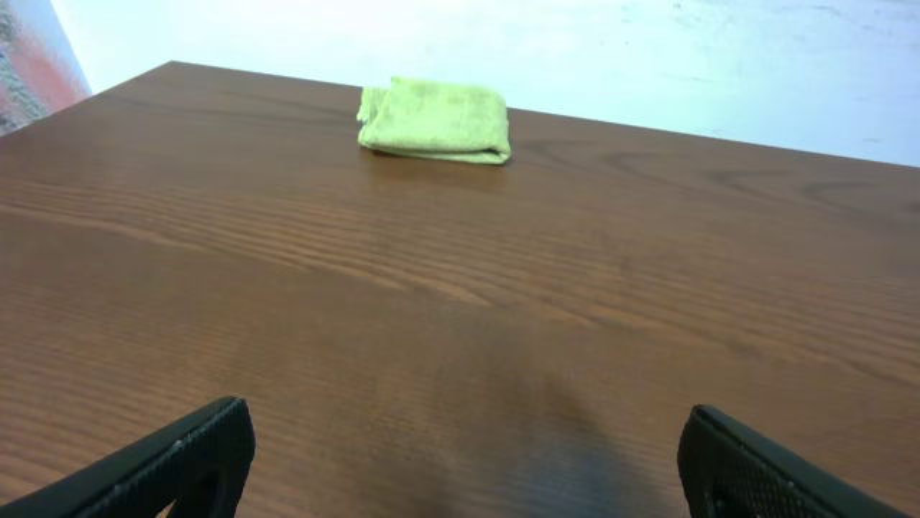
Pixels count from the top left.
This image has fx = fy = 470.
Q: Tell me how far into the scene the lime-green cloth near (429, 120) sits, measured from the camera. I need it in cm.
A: It's 47.0 centimeters away.
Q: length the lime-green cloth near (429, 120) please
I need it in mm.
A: Probably 160 millimeters.
